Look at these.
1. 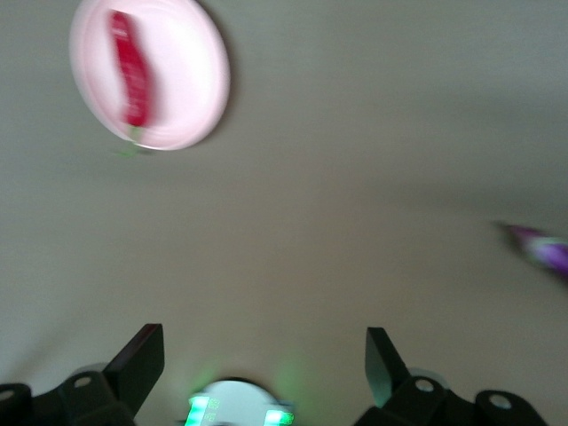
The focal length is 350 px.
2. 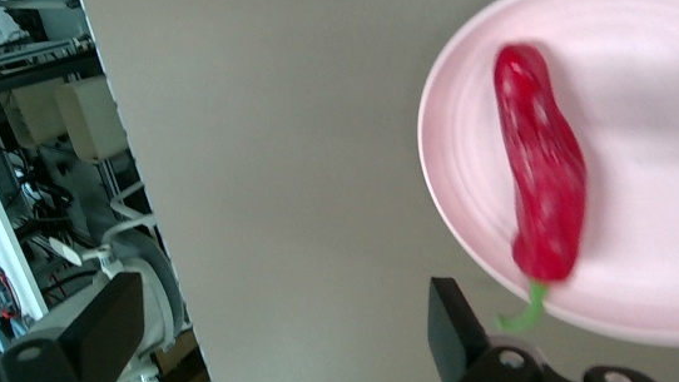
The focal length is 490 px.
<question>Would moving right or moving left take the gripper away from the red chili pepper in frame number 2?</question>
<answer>Left.</answer>
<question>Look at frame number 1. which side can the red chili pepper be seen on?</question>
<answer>Left.</answer>
